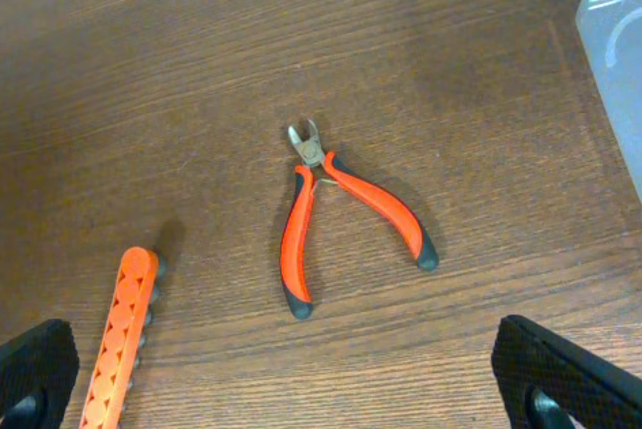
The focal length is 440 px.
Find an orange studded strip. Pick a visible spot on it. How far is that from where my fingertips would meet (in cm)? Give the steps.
Where the fingertips would meet: at (283, 341), depth ≈ 9.5 cm
Orange studded strip: at (125, 339), depth ≈ 24.3 cm
Forward = object depth − fingertip depth = 24.3 − 9.5 = 14.8 cm
Right of the fingertips ≈ -8.9 cm
Down from the fingertips ≈ 5.2 cm
Total distance = √(forward² + right² + down²) = √(14.8² + (-8.9)² + 5.2²) = 18.0 cm
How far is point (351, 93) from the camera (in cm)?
26.5
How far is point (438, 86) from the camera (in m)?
0.250
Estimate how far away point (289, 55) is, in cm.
28.6
